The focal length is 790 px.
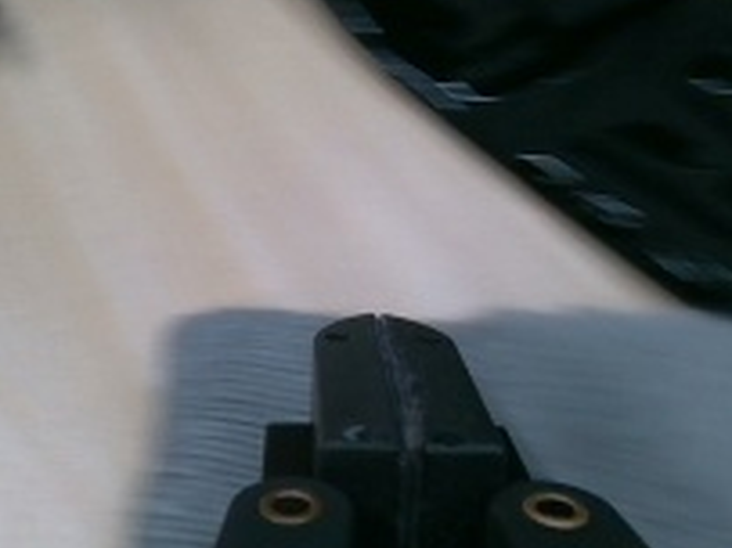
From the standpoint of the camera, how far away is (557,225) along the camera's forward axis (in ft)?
0.61

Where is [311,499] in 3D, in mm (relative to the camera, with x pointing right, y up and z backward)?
(-5, -21, -73)

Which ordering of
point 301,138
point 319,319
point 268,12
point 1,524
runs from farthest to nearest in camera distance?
point 268,12 > point 301,138 > point 319,319 > point 1,524

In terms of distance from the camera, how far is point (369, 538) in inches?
3.11

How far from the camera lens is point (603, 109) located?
188 millimetres

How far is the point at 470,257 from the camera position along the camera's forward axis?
181mm

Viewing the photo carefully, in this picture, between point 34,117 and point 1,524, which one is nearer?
point 1,524

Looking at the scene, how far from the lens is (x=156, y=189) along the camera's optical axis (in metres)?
0.19

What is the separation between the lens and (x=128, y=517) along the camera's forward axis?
0.14 metres

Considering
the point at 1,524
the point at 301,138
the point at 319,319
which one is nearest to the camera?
the point at 1,524

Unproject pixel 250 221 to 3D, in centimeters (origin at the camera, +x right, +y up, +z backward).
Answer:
(-2.8, 1.2, -18.5)

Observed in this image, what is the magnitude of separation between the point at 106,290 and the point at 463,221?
8.4cm

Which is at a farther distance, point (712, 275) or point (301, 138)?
point (301, 138)

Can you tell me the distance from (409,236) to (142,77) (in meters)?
0.09

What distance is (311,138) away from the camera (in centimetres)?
19.8

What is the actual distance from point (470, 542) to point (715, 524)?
0.256 ft

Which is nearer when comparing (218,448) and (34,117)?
(218,448)

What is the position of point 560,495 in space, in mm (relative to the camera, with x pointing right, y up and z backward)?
(18, -21, -75)

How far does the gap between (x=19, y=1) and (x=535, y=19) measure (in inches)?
5.76

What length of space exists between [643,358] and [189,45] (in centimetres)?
14.2

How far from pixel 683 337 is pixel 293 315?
82 millimetres

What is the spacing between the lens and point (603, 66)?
194 millimetres

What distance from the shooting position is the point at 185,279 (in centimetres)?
17.6
